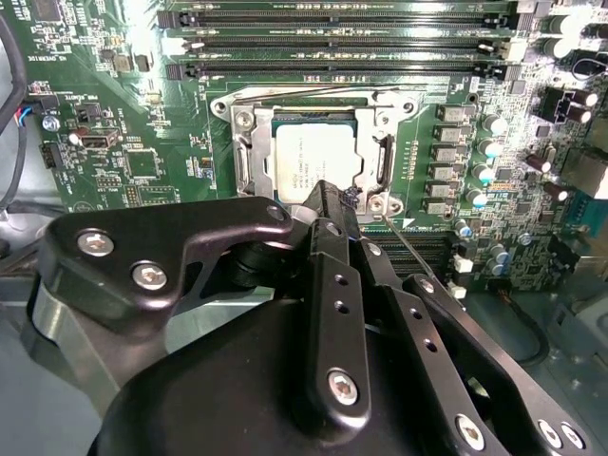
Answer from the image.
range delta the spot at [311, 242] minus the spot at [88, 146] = -6.9 centimeters
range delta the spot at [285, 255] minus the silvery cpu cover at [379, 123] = -7.5 centimeters
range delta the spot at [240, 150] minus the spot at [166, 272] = 11.7 centimeters
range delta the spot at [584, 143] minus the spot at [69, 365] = 12.7 centimeters
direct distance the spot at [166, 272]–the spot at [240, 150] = 12.7 centimeters
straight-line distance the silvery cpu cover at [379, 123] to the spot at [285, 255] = 10.5 centimeters
